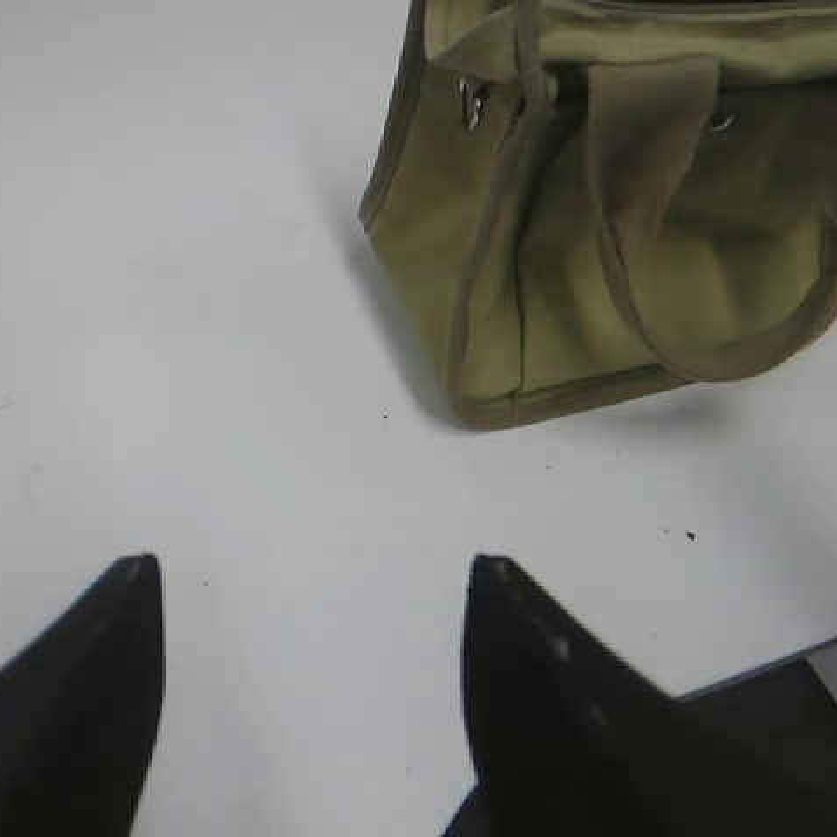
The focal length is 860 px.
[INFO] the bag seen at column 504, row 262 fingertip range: 28.6 cm
